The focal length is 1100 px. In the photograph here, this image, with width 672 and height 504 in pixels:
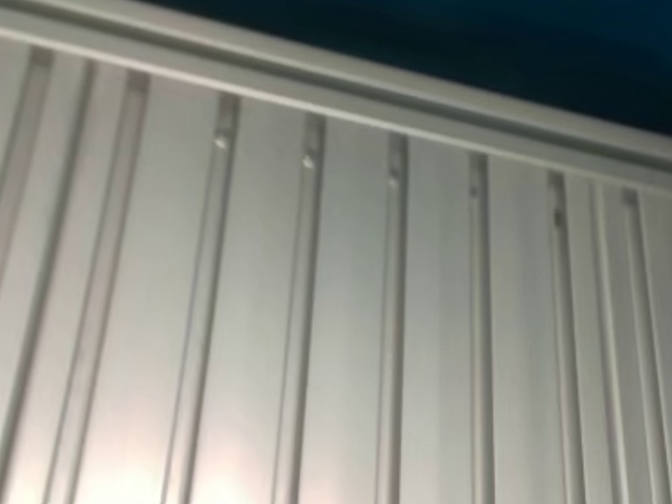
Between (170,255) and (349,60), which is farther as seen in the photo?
(349,60)

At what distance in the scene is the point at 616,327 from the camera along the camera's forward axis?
49.7 centimetres

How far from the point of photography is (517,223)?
1.663ft

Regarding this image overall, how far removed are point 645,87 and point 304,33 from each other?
0.666 feet

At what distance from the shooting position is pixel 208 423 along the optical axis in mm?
418

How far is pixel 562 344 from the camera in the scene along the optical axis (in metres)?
0.483

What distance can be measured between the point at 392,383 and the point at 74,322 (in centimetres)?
12.8

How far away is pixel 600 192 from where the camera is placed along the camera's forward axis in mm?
532

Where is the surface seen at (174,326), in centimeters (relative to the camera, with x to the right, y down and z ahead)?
(-6.3, 2.9, 43.2)

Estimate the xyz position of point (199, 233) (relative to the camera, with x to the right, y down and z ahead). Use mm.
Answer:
(-56, -7, 455)

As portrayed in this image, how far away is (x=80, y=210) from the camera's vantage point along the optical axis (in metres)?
0.443

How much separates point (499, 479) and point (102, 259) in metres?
0.181

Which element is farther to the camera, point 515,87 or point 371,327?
point 515,87

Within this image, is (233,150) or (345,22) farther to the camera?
(345,22)

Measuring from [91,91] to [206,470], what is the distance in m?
0.170

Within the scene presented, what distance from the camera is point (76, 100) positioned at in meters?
0.466

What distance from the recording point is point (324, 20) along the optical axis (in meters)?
0.604

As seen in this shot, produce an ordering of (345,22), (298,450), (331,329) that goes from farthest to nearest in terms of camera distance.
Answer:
(345,22) > (331,329) > (298,450)

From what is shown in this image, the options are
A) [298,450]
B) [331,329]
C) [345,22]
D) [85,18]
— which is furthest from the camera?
[345,22]

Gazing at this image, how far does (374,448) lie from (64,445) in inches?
4.63

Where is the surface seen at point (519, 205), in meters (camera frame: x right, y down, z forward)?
(0.086, -0.022, 0.512)

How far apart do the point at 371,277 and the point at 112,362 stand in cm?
11.6

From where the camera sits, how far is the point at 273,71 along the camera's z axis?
1.662ft
